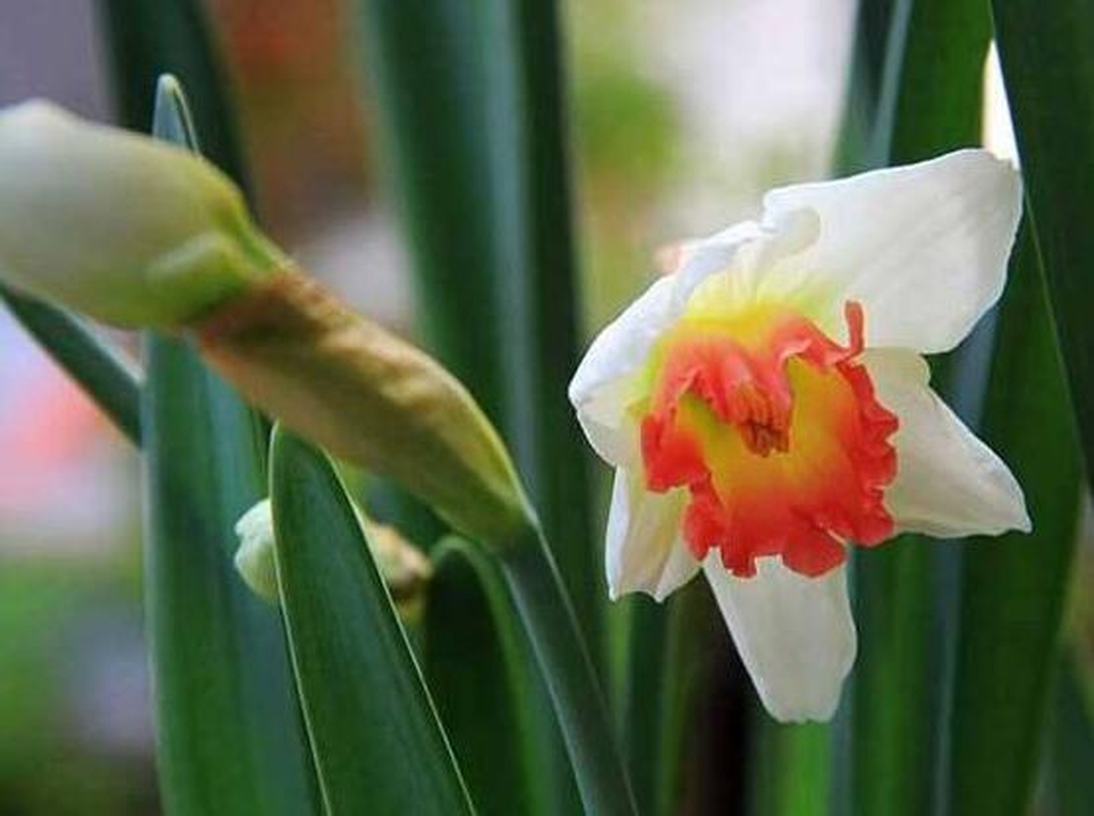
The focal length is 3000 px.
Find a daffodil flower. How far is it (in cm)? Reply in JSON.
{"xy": [803, 407], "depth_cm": 37.3}
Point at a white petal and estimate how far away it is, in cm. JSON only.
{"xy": [909, 245], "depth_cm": 35.7}
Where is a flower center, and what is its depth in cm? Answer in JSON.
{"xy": [769, 438], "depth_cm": 36.4}
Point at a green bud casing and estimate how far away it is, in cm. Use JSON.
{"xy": [367, 399], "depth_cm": 33.5}
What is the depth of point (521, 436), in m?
0.481
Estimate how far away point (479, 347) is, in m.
0.494
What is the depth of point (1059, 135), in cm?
38.3
